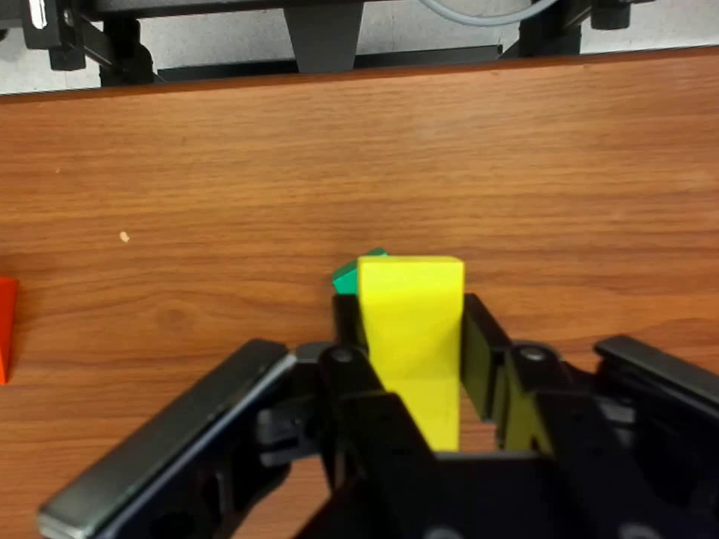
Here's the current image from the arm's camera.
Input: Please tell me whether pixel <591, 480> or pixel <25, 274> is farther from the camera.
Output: pixel <25, 274>
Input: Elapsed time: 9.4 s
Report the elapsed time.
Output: The elapsed time is 9.4 s.
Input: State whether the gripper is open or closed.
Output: Closed around an object
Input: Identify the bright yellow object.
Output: It is a rectangular block.
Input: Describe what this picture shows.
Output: A black gripper holds a yellow block above a wood-grain tabletop, with a green object partly hidden behind the block and an orange-red object at the left edge.
